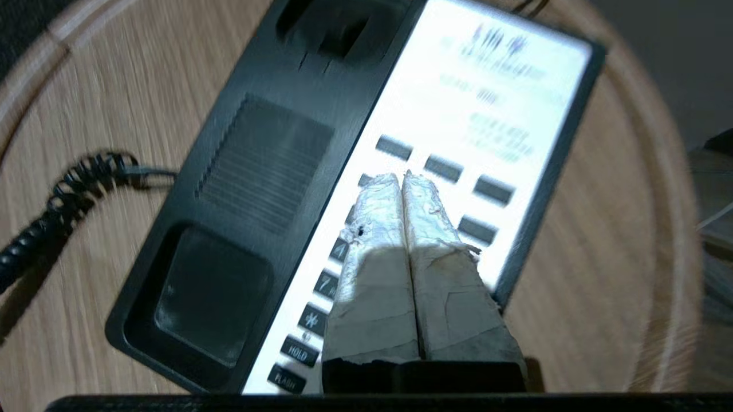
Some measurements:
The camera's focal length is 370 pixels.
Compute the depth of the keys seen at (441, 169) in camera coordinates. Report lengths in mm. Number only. 151
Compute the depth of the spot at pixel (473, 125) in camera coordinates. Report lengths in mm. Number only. 155
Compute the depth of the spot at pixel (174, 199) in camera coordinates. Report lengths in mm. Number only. 162
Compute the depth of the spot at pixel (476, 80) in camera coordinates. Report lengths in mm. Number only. 161
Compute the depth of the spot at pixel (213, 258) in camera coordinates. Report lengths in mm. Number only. 165
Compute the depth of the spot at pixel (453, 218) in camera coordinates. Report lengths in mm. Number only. 147
